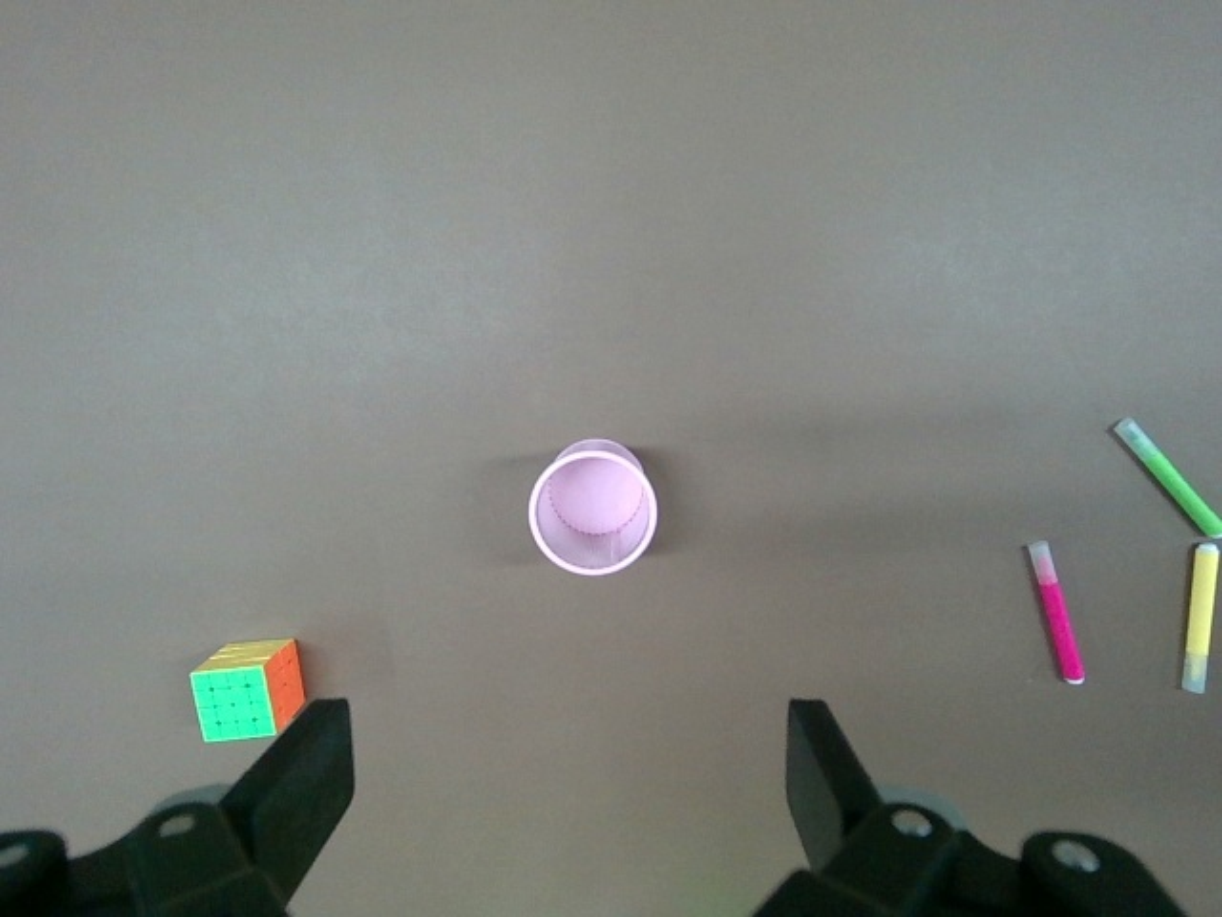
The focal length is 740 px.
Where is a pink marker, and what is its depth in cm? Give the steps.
Position in the image: (1041, 558)
Endpoints: (1036, 543), (1076, 683)
Span in pixels = sqrt((1076 - 1036)^2 + (683 - 543)^2) = 146 px
Actual span: about 13.1 cm
Depth = focal length * actual span / span in pixels = 740 * 13.1 / 146 = 66.4 cm
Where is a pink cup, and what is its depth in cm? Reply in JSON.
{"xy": [592, 501], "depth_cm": 61.4}
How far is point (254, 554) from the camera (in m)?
0.63
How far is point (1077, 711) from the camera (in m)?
0.65
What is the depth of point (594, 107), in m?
0.57
